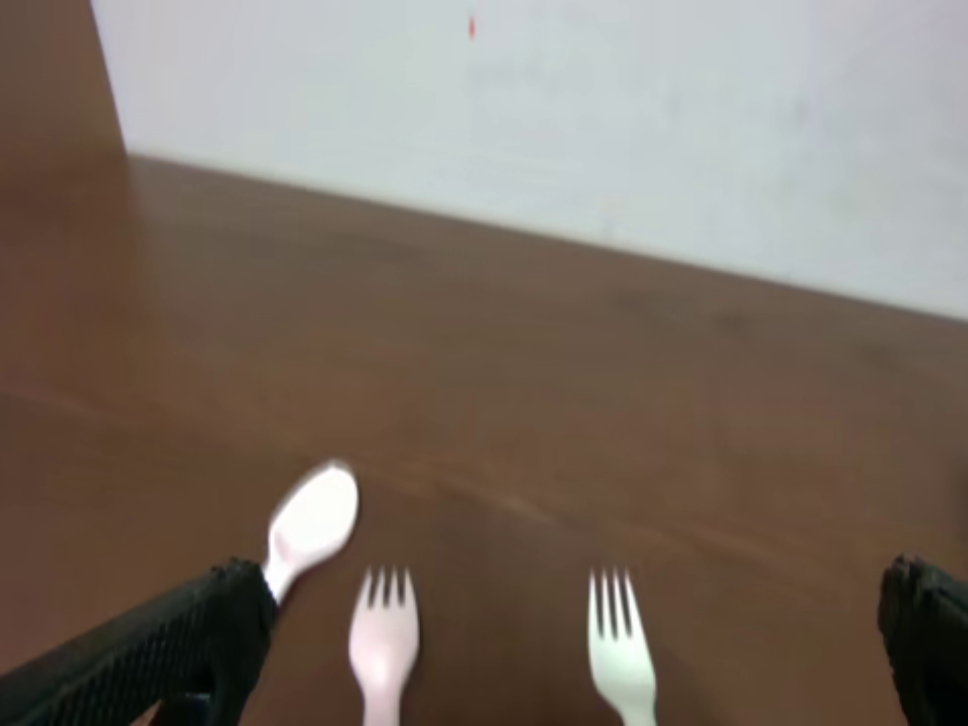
**How much lateral travel brings the tool tip in line with the white spoon located at (311, 525)?
1. right 0.116 meters
2. left 0.116 meters**
2. left 0.116 meters

**How much lateral travel brings the tool tip in line with the white fork located at (616, 638)?**
right 0.020 meters

**How much reach is still needed along the approach axis to get level with the white spoon located at (311, 525)?
1. 0.337 meters
2. 0.161 meters
3. 0.233 meters**
2. 0.161 meters

**I need the approach-axis distance from the fingertips to the white fork located at (616, 638).
1. 0.123 meters
2. 0.074 meters**
1. 0.123 meters

